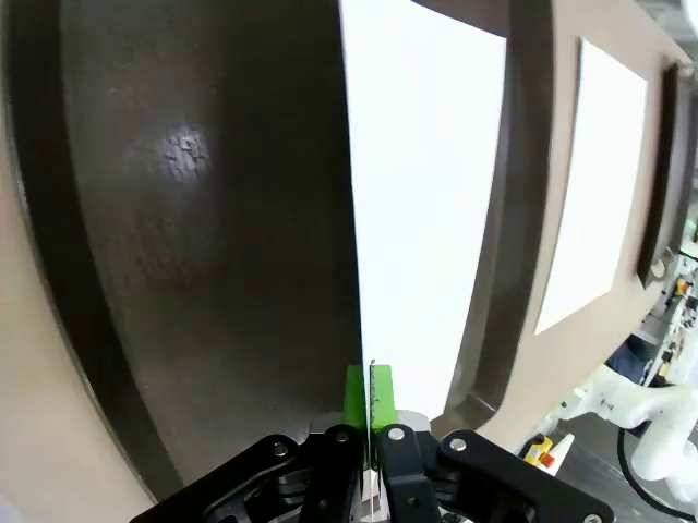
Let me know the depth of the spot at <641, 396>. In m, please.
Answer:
0.714 m.
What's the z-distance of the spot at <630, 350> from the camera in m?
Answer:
2.117 m.
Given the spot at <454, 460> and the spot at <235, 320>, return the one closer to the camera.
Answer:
The spot at <454, 460>.
